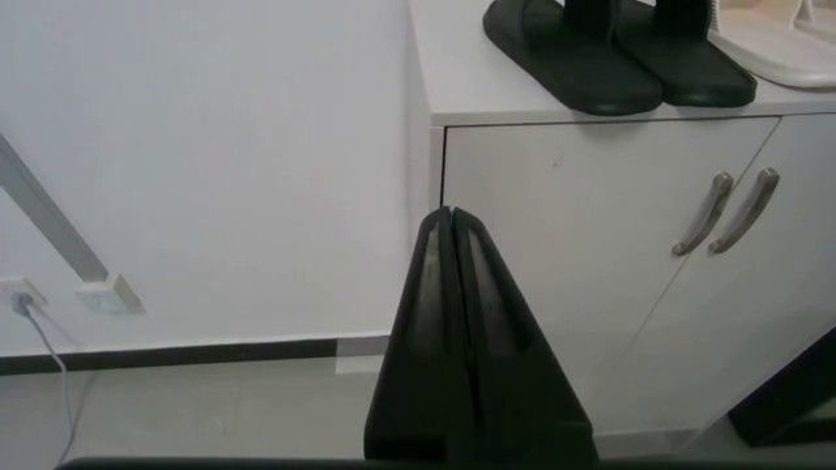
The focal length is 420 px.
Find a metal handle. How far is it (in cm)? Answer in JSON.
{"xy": [767, 176], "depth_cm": 37.0}
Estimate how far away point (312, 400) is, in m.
1.00
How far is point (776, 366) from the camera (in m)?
0.66
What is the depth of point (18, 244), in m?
0.75
